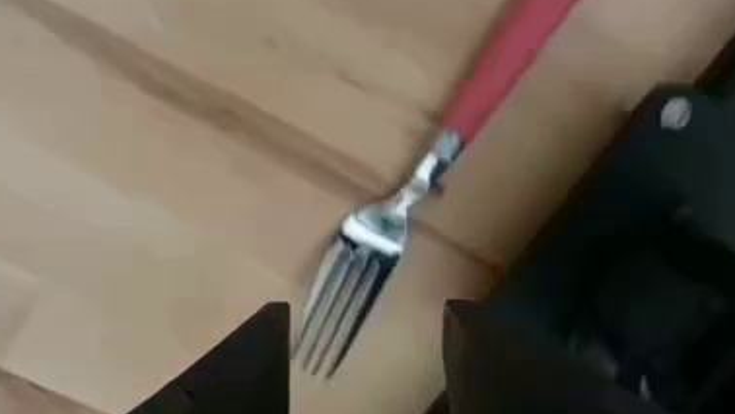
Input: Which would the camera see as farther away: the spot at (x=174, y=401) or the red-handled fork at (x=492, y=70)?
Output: the red-handled fork at (x=492, y=70)
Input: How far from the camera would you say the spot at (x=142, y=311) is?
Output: around 23.5 cm
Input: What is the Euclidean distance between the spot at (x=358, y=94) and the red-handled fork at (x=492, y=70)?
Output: around 4.6 cm
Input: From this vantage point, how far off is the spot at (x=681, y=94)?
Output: around 20.9 cm
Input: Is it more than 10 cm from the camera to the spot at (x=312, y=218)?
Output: yes
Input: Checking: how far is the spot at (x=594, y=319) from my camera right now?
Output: around 23.2 cm
